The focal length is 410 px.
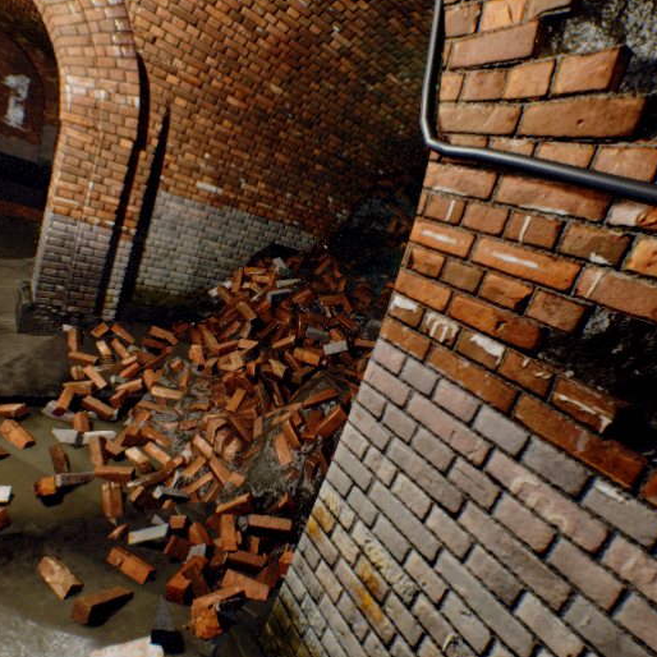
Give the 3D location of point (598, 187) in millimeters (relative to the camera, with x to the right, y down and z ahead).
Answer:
(627, -332, 999)

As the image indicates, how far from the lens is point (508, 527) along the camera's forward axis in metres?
1.19

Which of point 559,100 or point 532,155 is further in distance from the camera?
point 532,155

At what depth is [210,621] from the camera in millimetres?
2117

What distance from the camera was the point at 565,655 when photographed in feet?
3.51

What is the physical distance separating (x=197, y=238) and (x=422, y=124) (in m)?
4.78

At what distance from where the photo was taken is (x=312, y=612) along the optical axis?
1.72 meters

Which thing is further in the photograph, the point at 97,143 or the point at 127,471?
the point at 97,143

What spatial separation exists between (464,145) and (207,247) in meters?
4.98

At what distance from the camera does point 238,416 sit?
4.03m

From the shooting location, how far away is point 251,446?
3.77 metres

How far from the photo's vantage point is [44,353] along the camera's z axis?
4373mm

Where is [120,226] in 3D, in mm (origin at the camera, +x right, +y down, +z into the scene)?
(-2557, -1248, 4801)

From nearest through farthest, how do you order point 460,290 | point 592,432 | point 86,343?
point 592,432 → point 460,290 → point 86,343

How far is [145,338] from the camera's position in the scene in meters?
5.11

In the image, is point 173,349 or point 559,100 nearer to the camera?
point 559,100

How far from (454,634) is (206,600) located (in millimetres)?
1600

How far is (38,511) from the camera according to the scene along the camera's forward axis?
2.86 metres

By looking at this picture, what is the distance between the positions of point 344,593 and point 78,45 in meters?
5.20

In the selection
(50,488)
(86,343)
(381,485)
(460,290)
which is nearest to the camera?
(460,290)

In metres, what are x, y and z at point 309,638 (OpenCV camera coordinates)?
(-0.08, 1.27, 1.71)

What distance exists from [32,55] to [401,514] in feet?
62.0

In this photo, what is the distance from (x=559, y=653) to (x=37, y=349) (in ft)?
16.7
